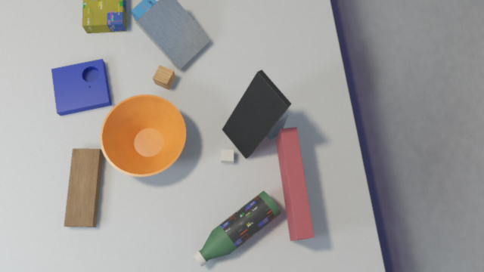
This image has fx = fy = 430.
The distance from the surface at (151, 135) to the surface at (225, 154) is 17.3 centimetres.
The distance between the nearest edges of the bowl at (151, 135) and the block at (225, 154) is 8.6 centimetres.
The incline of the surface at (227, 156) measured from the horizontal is 0°.
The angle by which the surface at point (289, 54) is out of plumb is 90°.
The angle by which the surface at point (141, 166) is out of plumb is 39°.
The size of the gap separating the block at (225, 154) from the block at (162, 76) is 19.0 centimetres.
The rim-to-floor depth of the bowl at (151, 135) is 6.5 centimetres.
